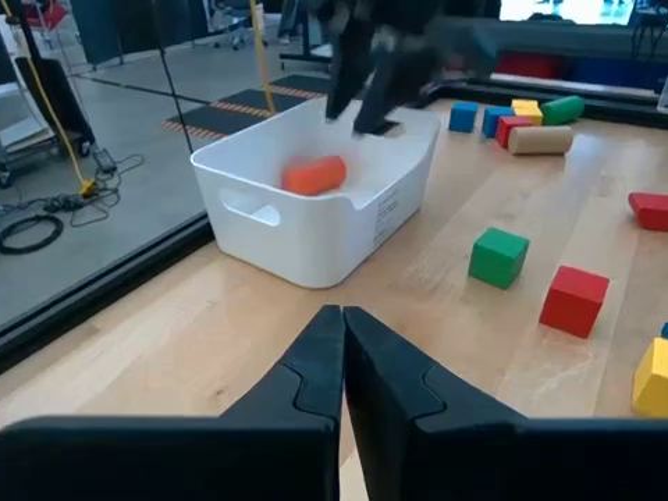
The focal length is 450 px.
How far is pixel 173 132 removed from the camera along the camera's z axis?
3065mm

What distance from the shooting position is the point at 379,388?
0.07m

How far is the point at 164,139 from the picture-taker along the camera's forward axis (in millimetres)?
2966

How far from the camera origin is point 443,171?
50.8 cm

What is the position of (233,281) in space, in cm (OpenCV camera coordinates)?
(-7.9, 2.5, 34.8)

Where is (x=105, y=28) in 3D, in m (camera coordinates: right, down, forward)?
(-2.390, -2.317, 4.517)

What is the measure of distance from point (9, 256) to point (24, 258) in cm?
8.1

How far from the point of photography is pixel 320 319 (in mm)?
98

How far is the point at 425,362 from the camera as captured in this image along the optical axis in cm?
7.7

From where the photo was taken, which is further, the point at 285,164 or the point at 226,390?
the point at 285,164

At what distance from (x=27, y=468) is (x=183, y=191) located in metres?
2.45

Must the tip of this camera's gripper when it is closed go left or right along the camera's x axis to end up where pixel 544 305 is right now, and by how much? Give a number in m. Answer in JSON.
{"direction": "right", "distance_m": 0.135}

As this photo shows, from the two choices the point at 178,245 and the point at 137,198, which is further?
the point at 137,198

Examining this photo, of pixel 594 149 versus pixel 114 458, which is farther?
pixel 594 149

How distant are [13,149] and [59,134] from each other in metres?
0.31

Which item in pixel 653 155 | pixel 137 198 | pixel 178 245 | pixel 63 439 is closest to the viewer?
pixel 63 439

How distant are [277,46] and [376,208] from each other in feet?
16.28

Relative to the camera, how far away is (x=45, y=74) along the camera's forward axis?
2.44m

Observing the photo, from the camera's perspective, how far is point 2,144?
8.201ft

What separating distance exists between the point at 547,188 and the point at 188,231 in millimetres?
355

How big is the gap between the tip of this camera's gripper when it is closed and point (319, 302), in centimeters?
21.9

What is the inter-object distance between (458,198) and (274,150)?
0.612ft

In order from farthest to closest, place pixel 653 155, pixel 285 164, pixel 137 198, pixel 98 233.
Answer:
1. pixel 137 198
2. pixel 98 233
3. pixel 653 155
4. pixel 285 164

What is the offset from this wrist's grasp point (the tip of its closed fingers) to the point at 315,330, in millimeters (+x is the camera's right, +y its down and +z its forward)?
(-5, -4, -19)

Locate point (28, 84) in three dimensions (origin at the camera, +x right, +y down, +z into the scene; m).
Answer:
(-1.781, -0.971, 2.483)

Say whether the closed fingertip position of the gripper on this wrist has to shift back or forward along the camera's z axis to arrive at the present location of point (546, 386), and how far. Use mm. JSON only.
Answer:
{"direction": "forward", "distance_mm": 157}

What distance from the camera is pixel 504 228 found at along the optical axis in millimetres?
410
